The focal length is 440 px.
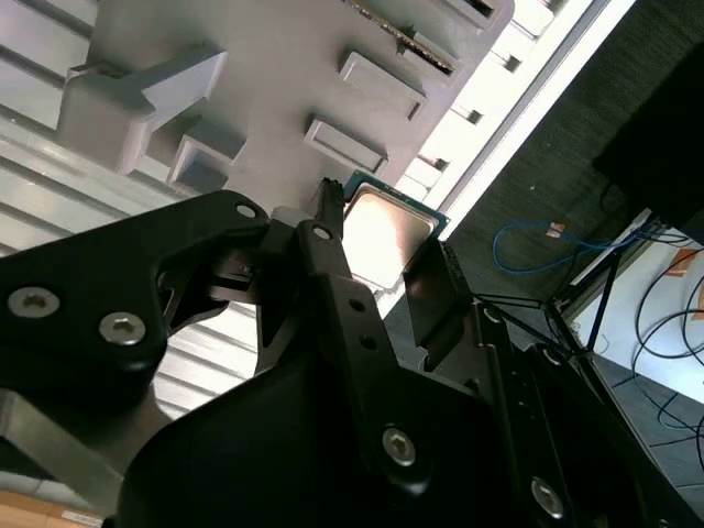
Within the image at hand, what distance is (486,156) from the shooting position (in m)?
0.313

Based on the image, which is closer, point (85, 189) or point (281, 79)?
point (281, 79)

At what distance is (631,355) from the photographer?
1.384 meters

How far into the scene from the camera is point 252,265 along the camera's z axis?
106 mm

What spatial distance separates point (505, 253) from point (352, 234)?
1290mm

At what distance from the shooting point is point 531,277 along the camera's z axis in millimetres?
1393

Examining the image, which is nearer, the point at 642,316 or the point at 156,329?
the point at 156,329

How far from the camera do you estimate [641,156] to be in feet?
3.447

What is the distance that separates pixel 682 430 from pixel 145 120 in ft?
7.551

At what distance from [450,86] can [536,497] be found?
242mm

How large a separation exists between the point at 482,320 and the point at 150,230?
83mm

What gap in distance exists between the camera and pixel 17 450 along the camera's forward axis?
6.5 centimetres

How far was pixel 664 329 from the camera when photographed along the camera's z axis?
1323mm

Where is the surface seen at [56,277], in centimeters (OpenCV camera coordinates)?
(-4.6, 0.2, 6.7)

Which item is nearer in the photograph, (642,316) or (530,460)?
(530,460)

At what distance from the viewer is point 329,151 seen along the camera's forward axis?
29.5 centimetres

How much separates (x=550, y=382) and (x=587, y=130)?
4.037 feet

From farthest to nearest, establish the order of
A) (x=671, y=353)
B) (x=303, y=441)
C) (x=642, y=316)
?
(x=671, y=353) > (x=642, y=316) > (x=303, y=441)

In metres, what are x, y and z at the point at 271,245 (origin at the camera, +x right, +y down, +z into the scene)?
(-0.020, -0.004, 0.107)

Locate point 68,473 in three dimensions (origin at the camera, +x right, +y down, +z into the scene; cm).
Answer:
(-4.0, 3.0, 6.1)

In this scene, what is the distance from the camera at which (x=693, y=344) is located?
1.364 metres

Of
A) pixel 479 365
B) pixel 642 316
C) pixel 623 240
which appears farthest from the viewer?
pixel 642 316

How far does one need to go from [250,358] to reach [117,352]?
377 mm
